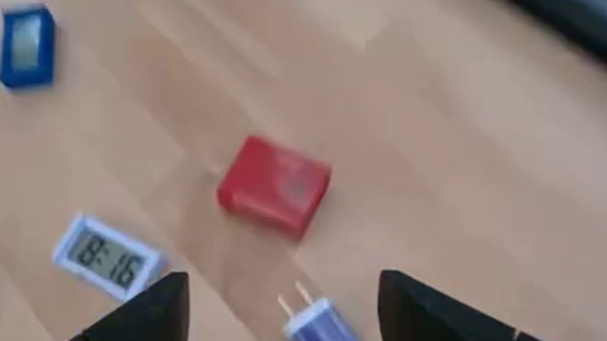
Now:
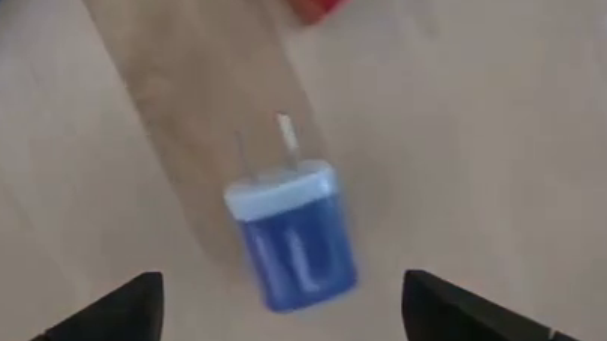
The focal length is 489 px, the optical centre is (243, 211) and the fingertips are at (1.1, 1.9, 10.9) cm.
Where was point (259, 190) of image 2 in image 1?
[296, 317]
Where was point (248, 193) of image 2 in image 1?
[291, 321]
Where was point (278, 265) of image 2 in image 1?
out of view
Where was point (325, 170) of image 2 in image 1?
[322, 295]
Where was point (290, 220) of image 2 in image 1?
[315, 324]
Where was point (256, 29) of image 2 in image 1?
[276, 254]
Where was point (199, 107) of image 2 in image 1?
[258, 296]
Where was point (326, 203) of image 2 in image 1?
[331, 310]
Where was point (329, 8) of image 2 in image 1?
[301, 235]
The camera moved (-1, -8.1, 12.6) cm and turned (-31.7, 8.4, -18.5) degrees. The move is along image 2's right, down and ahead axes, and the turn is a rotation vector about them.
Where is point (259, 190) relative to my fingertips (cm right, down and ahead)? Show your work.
Match in image 1: (296, 317)
Lens distortion: small
With the camera's turn undone = (296, 317) rotated by (31.7, -8.4, 18.5) degrees = (232, 43)
Disparity in y = 43 - 190 = -147 px
Pixels from centre = 43 - 211 = -168 px
Depth = (focal length · move down - pixels from centre · move ahead) / disparity = (489 · (-8.1) - (-168) · 12.6) / (-147) = (-3960.9 - (-2116.8)) / (-147) = -1844.1 / (-147) = 12.5 cm
Right of the camera = (x - centre x) · depth / focal length = (259 - 243) · 12.5 / 489 = 0.4 cm
Down from the camera = (y - centre y) · depth / focal length = (190 - 211) · 12.5 / 489 = -0.5 cm
From the fingertips = (right, down, depth) - fingertips = (0.4, -0.5, 12.5) - (1.1, 1.9, 10.9) = (-0.7, -2.4, 1.6) cm
Would closing now pinch that exact spot? no
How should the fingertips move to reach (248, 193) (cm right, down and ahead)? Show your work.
Match in image 1: (291, 321)
Lens distortion: small
With the camera's turn undone = (291, 321) rotated by (31.7, -8.4, 18.5) degrees = (226, 45)
Disparity in y = 45 - 193 = -148 px
Pixels from centre = 45 - 211 = -166 px
Depth = (focal length · move down - pixels from centre · move ahead) / disparity = (489 · (-8.1) - (-166) · 12.6) / (-148) = (-3960.9 - (-2091.6)) / (-148) = -1869.3 / (-148) = 12.6 cm
Right of the camera = (x - centre x) · depth / focal length = (248 - 243) · 12.6 / 489 = 0.1 cm
Down from the camera = (y - centre y) · depth / focal length = (193 - 211) · 12.6 / 489 = -0.5 cm
From the fingertips = (right, down, depth) - fingertips = (0.1, -0.5, 12.6) - (1.1, 1.9, 10.9) = (-1.0, -2.4, 1.7) cm
Would closing now pinch that exact spot? no
